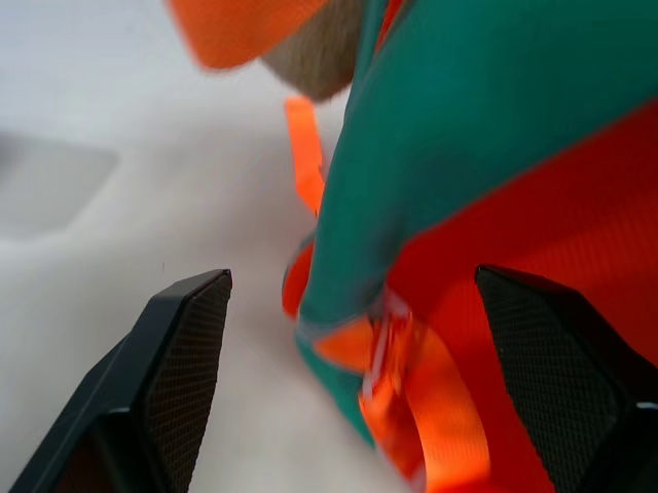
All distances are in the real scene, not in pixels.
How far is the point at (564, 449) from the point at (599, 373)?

0.016m

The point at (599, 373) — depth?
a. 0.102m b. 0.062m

b

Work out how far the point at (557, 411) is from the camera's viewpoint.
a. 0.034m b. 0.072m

b

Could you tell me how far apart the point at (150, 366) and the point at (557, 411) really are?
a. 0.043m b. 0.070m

b

